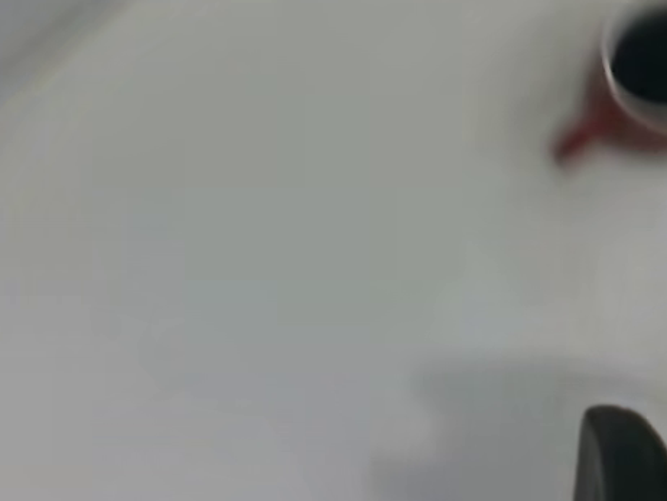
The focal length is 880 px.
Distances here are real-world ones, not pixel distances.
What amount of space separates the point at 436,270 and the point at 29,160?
1.027 feet

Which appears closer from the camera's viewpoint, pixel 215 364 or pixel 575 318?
pixel 575 318

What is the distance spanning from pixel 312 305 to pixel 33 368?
0.208 metres

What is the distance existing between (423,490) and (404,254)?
15.3 centimetres

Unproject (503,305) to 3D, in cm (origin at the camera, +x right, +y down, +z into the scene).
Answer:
(11.0, 3.6, 56.6)

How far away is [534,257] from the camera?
56.5 centimetres

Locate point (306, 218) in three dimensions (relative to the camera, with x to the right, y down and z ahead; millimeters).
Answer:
(-18, -22, 608)

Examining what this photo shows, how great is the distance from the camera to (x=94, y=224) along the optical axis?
0.647 metres

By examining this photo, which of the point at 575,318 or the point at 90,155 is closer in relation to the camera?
the point at 575,318

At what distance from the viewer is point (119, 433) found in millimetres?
619

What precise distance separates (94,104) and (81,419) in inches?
8.93

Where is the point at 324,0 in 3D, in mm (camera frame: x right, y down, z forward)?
(-6, -176, 628)

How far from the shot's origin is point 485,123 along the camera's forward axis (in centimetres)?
58.6

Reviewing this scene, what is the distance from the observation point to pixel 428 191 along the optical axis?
0.589m

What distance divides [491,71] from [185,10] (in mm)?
228

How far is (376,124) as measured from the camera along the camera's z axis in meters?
0.605

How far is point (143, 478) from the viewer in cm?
61.0

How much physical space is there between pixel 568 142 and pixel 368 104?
147 mm

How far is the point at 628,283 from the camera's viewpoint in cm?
54.9

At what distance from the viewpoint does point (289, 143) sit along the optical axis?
2.031 ft
